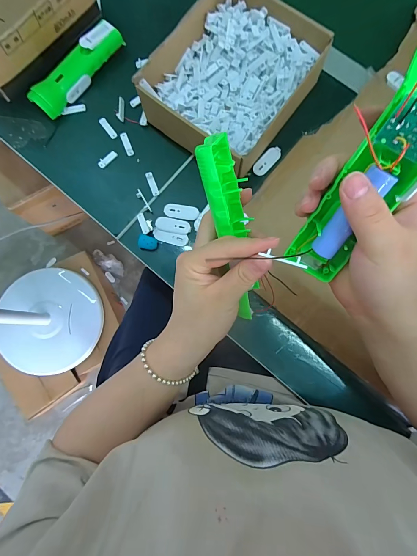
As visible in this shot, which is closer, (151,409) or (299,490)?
(299,490)

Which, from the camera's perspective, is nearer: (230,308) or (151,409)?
(230,308)

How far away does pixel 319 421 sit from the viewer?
0.280 metres

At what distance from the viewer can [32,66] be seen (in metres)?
0.422

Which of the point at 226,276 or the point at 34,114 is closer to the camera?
the point at 226,276

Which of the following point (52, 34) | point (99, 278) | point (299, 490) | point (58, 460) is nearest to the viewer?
point (299, 490)

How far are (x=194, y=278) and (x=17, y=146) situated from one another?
0.384m

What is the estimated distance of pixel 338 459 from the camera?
0.230 m

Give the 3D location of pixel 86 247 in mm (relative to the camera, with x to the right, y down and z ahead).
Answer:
(-474, -118, 1147)

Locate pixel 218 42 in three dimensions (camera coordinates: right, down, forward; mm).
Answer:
(13, -332, 416)

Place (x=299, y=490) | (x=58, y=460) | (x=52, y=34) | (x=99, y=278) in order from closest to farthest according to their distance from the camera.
(x=299, y=490) → (x=58, y=460) → (x=52, y=34) → (x=99, y=278)

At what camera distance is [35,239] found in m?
1.149

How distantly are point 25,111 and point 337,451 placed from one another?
57.6cm

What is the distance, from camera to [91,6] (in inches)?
17.29

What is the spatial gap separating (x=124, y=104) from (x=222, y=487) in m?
0.491

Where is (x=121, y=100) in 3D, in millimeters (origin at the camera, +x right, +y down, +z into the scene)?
(-130, -264, 438)

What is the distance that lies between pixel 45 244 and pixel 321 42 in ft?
3.656

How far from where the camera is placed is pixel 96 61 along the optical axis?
0.435 metres

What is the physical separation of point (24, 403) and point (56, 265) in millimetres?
487

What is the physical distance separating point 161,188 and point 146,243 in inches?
3.36

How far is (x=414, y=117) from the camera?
16.5 centimetres

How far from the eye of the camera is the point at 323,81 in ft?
1.402

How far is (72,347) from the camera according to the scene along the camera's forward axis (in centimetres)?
100.5
